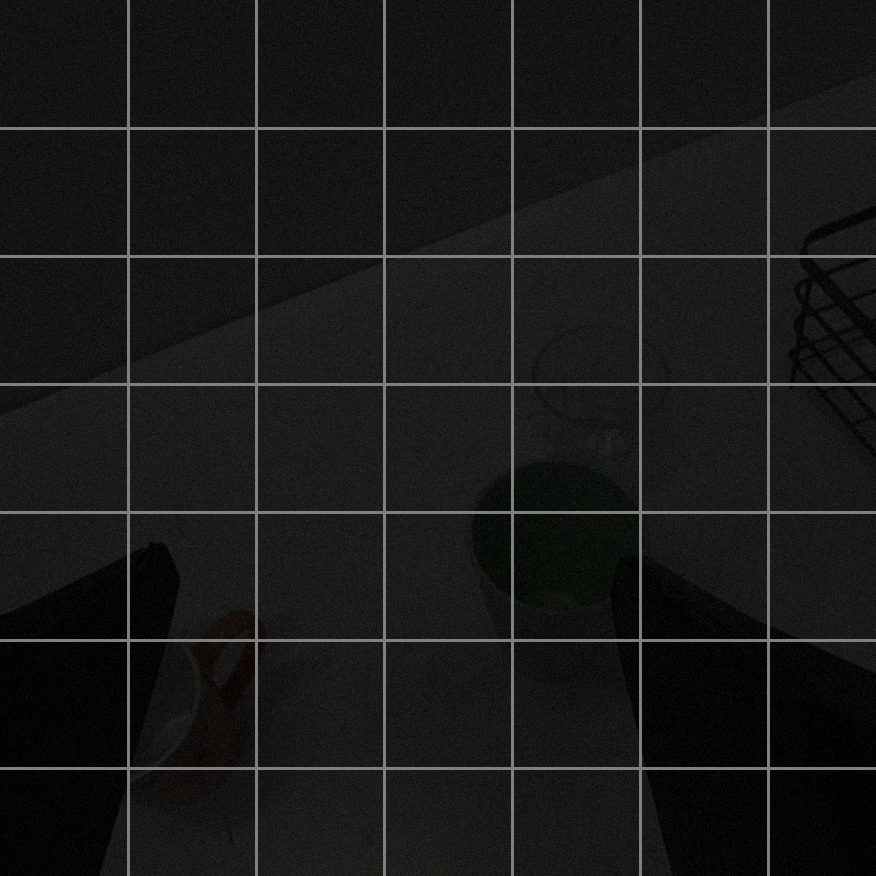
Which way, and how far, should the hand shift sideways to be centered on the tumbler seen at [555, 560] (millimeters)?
right: 83
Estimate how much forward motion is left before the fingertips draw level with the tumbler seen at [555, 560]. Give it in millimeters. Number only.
176
